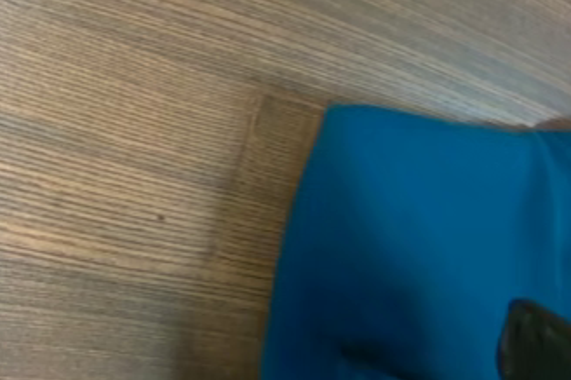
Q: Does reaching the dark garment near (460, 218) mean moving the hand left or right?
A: right
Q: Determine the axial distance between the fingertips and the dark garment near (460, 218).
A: 18.9 centimeters
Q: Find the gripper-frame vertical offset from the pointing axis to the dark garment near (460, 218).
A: down 11.1 centimeters
